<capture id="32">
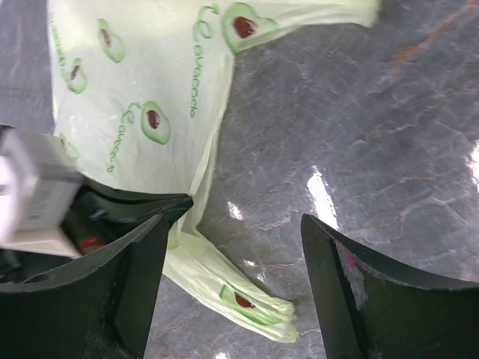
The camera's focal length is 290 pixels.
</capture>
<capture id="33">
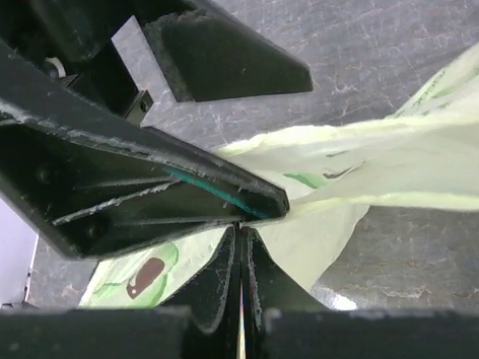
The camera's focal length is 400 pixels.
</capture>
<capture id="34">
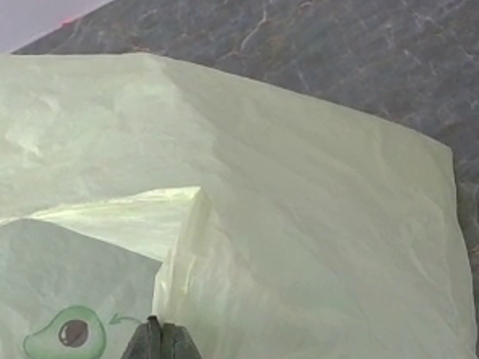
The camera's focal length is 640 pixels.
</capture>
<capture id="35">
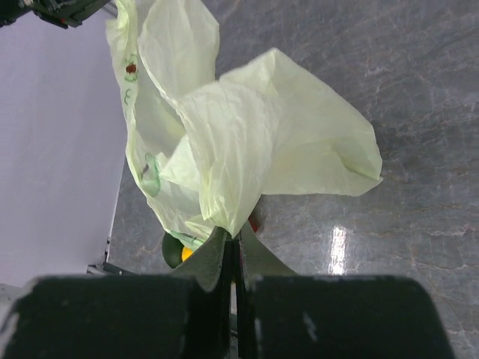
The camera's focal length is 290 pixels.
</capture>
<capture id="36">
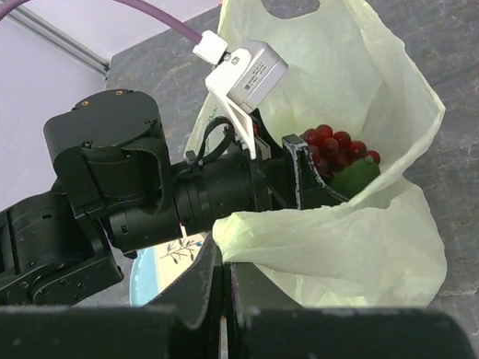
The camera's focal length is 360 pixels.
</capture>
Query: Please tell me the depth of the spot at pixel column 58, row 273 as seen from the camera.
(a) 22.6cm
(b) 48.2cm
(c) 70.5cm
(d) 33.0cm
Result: (a)
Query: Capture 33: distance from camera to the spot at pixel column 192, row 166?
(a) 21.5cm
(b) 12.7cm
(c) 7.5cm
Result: (b)
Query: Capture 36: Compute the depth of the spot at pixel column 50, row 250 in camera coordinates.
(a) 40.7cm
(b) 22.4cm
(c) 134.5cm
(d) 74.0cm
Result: (b)
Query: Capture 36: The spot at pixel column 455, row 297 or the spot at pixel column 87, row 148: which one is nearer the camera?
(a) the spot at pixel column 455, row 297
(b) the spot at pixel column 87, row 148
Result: (b)
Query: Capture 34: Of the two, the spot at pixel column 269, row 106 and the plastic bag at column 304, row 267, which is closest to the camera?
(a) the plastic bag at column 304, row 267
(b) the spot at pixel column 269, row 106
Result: (a)
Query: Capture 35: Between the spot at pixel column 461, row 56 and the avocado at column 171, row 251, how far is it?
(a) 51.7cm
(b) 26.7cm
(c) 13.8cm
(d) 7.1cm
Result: (a)
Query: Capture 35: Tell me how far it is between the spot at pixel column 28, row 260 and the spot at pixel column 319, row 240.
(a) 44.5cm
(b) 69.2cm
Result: (b)
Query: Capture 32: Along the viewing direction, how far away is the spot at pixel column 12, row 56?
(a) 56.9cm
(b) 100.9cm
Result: (a)
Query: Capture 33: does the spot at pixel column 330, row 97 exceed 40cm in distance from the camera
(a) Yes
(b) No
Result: (a)
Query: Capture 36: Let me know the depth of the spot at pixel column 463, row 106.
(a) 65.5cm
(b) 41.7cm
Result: (b)
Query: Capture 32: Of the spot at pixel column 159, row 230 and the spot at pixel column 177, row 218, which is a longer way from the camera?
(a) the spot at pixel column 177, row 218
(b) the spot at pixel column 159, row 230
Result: (a)
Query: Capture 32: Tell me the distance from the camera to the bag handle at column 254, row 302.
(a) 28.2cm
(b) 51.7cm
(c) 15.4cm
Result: (a)
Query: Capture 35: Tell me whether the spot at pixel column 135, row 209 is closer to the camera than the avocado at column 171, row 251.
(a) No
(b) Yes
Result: (a)
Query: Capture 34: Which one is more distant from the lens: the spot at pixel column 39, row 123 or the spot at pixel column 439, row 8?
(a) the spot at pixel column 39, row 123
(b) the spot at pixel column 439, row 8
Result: (b)
